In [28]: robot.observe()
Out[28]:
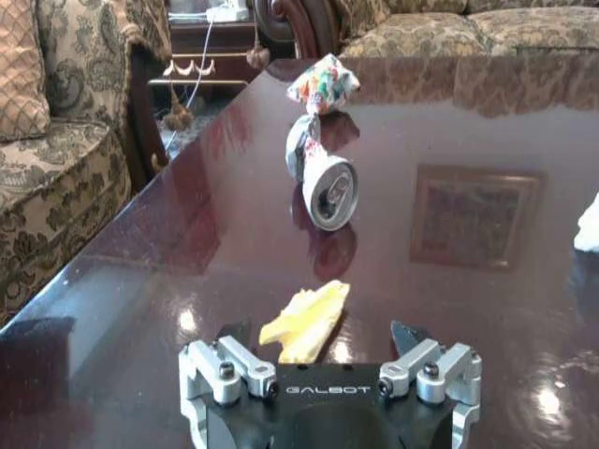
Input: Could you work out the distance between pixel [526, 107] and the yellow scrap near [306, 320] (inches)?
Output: 18.3
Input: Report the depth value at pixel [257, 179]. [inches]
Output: 14.9
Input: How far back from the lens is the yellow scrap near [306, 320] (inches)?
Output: 8.7
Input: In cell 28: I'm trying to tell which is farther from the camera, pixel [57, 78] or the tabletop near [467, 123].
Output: pixel [57, 78]
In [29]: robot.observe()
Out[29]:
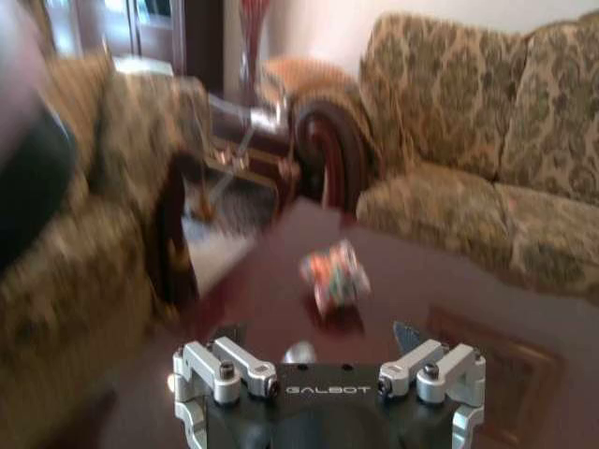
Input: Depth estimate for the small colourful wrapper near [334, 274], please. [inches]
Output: 19.1
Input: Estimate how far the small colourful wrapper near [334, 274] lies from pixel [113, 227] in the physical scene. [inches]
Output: 22.8
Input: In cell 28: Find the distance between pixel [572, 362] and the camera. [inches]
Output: 7.6
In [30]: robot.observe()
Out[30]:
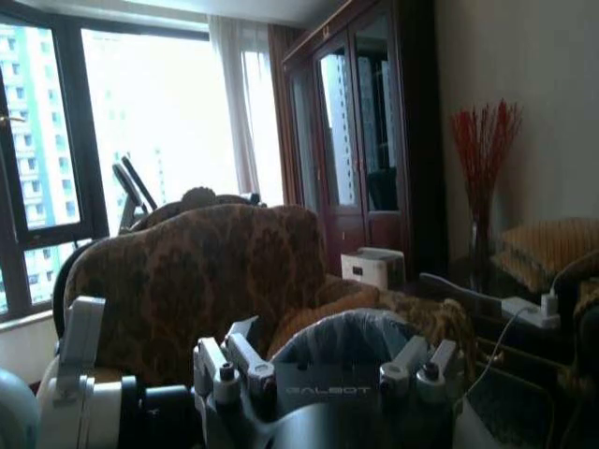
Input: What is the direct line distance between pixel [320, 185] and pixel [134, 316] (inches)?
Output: 85.9
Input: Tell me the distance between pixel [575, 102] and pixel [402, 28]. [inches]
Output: 40.1
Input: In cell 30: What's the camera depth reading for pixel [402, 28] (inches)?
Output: 80.3
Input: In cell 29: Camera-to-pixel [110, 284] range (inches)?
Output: 29.0
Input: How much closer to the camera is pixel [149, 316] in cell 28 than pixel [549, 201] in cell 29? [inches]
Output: 39.4
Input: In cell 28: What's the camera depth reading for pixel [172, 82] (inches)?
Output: 57.3
